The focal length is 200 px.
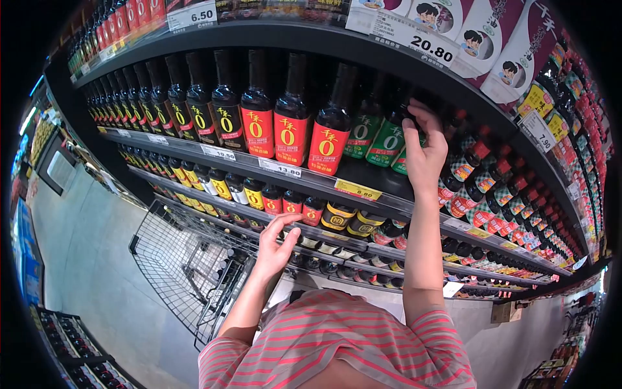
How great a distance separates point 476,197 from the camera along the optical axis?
1.079ft

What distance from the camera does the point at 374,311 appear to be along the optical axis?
11.70 inches

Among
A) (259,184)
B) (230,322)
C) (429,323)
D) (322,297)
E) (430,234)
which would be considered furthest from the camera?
(259,184)

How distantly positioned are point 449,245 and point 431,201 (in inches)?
15.73

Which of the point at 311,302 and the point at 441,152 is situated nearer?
the point at 441,152

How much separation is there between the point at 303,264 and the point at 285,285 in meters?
0.26

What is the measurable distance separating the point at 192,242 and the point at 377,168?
102.4cm

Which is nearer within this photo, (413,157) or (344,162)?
(413,157)

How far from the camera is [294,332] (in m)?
0.26

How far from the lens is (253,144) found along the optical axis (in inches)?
14.19

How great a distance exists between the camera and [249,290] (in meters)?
0.36

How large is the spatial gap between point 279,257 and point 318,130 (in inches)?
9.24

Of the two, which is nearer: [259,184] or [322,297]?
[322,297]

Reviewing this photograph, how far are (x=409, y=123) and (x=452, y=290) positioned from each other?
4.015 ft

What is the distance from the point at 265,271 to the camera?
1.184 feet

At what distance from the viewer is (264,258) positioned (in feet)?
1.19

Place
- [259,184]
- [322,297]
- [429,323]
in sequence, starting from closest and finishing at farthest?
1. [429,323]
2. [322,297]
3. [259,184]

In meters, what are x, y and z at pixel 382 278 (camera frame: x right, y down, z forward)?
(0.410, 0.441, 1.095)

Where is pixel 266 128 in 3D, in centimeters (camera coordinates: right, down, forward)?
(-8.4, -13.4, 32.4)

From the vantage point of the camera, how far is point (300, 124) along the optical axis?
11.77 inches

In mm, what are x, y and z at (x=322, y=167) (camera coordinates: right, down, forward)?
(16, -72, 372)

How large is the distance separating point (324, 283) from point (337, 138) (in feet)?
4.07

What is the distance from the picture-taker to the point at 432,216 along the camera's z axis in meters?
0.28
